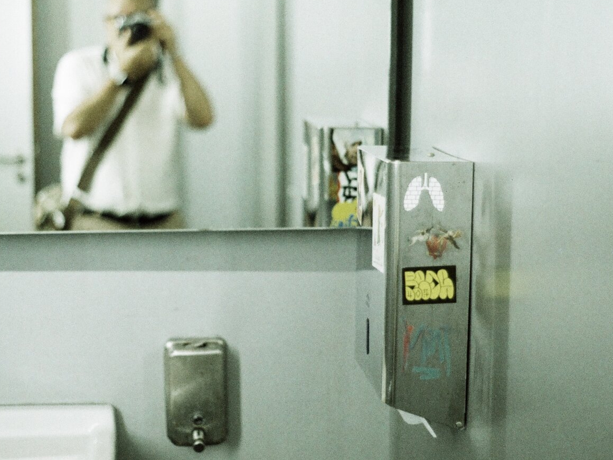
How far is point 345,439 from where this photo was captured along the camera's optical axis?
1.28 metres

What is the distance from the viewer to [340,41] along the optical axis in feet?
3.89

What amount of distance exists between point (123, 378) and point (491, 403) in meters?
0.55

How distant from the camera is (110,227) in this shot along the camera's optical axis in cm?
119

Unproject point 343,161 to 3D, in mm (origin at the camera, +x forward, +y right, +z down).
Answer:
(1207, 54, -98)

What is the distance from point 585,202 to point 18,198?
0.77 m

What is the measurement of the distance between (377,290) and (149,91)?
1.39ft

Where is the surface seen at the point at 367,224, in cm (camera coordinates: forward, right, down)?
(109, 8, -1)

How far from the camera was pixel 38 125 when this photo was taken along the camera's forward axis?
3.76 ft

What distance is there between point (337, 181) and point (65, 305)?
17.0 inches

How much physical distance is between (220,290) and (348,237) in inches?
8.0

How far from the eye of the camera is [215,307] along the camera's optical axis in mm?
1238

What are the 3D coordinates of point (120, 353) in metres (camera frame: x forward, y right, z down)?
(1.23, -0.27, 0.18)

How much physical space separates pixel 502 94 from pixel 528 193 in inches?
4.7

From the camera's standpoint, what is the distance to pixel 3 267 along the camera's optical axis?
3.94 feet

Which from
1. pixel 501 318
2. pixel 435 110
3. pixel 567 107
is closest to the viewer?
pixel 567 107

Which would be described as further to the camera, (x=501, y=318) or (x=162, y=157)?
(x=162, y=157)

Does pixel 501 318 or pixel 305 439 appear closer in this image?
pixel 501 318

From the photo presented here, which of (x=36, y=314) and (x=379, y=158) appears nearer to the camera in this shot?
(x=379, y=158)

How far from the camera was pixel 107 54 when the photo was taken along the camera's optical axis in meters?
1.15

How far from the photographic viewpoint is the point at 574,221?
2.50ft

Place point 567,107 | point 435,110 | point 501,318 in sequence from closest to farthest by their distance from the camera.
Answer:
point 567,107 → point 501,318 → point 435,110

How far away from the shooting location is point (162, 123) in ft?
3.84
